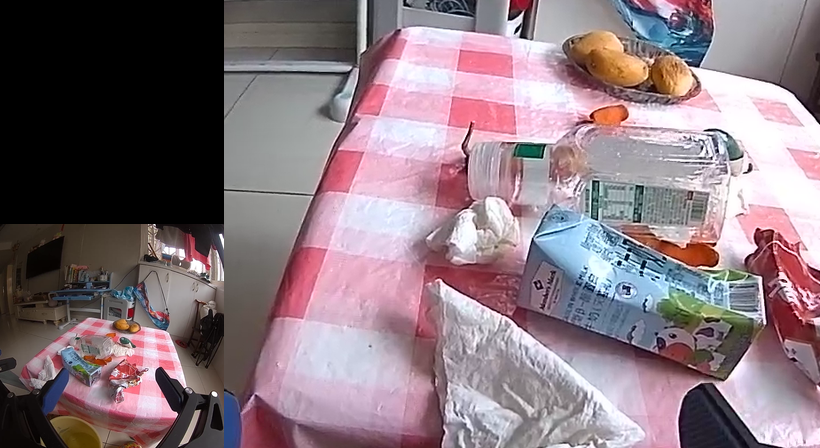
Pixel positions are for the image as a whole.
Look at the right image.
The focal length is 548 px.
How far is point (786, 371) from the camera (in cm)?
25.7
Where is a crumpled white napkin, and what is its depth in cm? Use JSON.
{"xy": [515, 415], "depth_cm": 22.1}
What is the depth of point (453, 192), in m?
0.359
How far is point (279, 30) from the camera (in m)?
1.523
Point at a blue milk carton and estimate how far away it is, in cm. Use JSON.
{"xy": [639, 295], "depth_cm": 24.5}
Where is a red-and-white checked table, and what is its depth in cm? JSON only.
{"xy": [799, 157], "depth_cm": 45.4}
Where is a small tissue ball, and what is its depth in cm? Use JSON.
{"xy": [475, 229], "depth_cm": 30.4}
